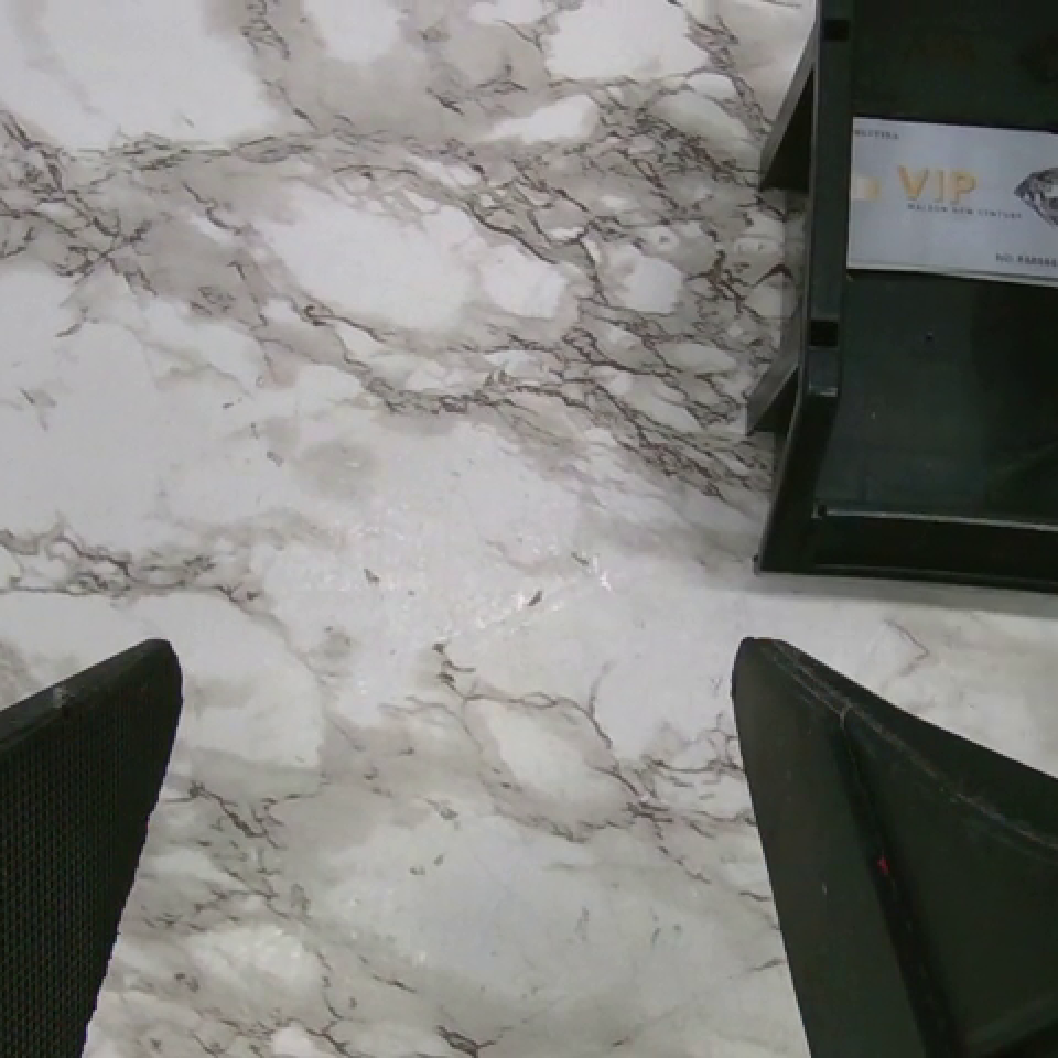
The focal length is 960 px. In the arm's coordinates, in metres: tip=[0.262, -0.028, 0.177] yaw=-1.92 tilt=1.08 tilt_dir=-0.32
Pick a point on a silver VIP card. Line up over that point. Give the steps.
Silver VIP card: at (964, 192)
Where the gripper would land: (503, 698)
Error right in the picture ≈ 0.161 m
Error up in the picture ≈ 0.171 m
Picture right, in the arm's axes = (cos(yaw), sin(yaw)) = (cos(-1.92), sin(-1.92)) = (-0.342, -0.940)
Picture up, in the arm's axes = (-sin(yaw), cos(yaw)) = (0.940, -0.342)
Move = error right × picture right + error up × picture up = 0.161 × (-0.342, -0.940) + 0.171 × (0.940, -0.342) = (0.106, -0.210) m
Target = tip + move = (0.262, -0.028) + (0.106, -0.210) = (0.368, -0.238) m
Length of the move = √(0.106² + (-0.210)²) = 0.235 m
Already lined up (within 0.02 m)? 0.235 ≥ 0.02, so no
